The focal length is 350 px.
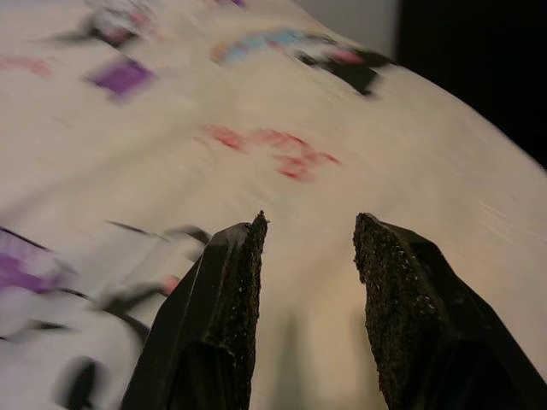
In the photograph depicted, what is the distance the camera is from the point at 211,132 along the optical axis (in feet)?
1.132

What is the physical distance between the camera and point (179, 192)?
0.872 ft

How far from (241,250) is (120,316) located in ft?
0.443

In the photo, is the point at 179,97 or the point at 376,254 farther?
the point at 179,97

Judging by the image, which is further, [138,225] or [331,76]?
[331,76]

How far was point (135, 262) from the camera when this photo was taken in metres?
0.211

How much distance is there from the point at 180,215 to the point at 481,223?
19.6cm

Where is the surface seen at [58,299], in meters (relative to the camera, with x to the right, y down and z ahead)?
(-0.121, 0.054, 0.194)

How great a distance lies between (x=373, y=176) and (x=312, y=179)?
45 millimetres

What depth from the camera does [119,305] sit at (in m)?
0.188

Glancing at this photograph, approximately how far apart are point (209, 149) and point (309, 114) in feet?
0.344

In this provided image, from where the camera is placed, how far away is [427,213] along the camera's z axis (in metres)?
0.224

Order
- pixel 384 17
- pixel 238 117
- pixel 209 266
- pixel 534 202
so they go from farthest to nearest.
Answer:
pixel 384 17, pixel 238 117, pixel 534 202, pixel 209 266

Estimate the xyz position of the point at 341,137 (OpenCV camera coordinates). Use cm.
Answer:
(5.9, -5.7, 30.4)

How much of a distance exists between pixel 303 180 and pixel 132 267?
0.432 feet

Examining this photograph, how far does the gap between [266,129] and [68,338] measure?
23.2cm

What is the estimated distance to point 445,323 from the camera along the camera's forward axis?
62mm

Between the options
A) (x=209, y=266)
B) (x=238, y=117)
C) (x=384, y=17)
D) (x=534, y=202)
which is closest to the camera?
(x=209, y=266)

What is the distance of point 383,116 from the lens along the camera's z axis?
0.326 meters

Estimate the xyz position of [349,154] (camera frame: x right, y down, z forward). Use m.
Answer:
(0.061, -0.039, 0.281)

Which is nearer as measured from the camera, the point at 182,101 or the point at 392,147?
the point at 392,147

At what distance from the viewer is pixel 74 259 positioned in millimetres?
217

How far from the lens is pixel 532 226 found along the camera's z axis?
0.708 ft
